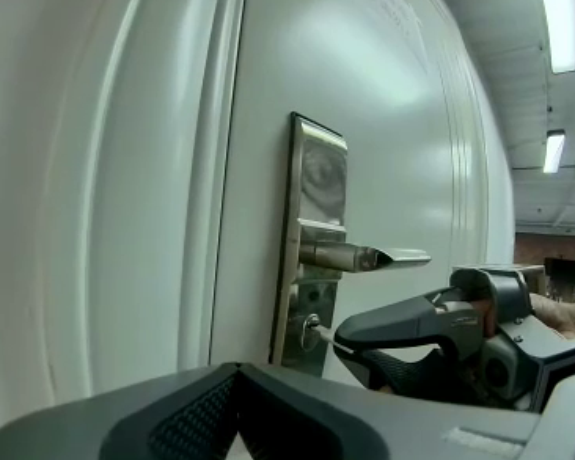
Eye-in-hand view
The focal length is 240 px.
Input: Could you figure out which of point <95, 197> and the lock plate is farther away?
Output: lock plate
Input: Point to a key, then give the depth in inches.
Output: <322, 333>, 8.9 in
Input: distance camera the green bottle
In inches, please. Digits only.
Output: not visible
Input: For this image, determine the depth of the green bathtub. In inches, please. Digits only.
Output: can't see any green bathtub
